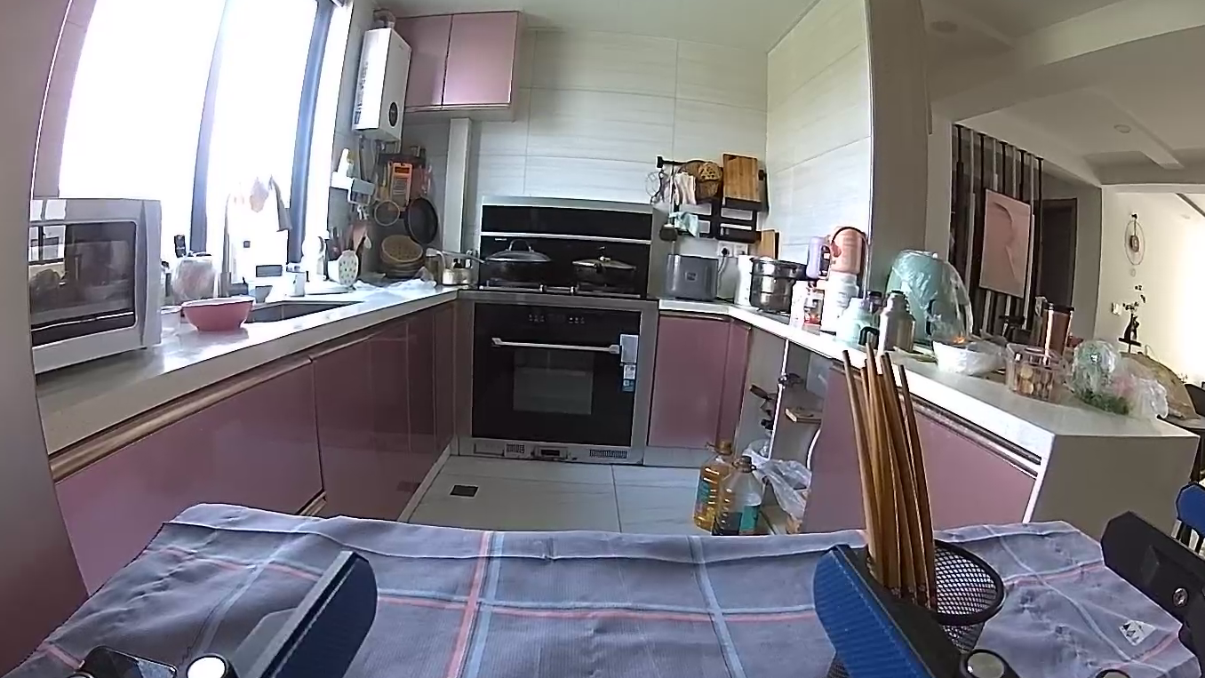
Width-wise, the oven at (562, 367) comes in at 2.7 feet.
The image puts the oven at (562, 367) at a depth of 8.2 feet.
